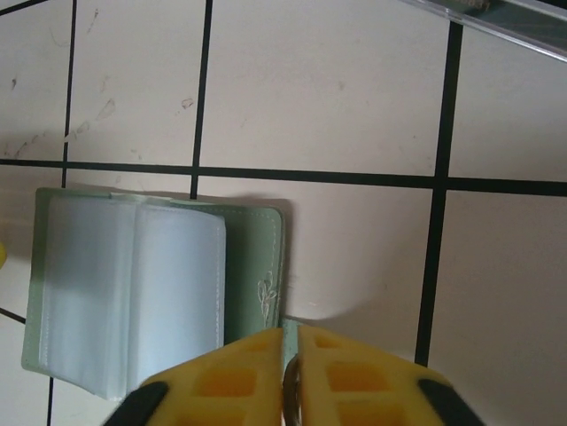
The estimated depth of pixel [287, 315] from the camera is 13 cm.
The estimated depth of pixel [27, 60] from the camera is 22 cm.
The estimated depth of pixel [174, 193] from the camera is 16 cm.
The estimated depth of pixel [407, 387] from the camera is 6 cm.
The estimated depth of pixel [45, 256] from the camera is 20 cm.
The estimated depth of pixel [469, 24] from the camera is 10 cm.
